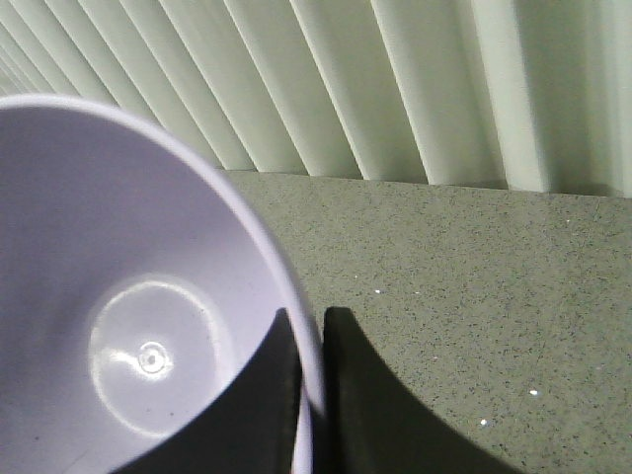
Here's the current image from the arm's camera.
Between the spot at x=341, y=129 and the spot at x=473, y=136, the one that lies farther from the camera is the spot at x=341, y=129.
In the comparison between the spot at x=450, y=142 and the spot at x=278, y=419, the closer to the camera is the spot at x=278, y=419.
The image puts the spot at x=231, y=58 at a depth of 89 centimeters.
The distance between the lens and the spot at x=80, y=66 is 112 centimeters.
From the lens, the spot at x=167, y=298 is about 19 centimeters away.
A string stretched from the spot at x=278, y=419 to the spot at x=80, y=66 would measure 124 centimeters.
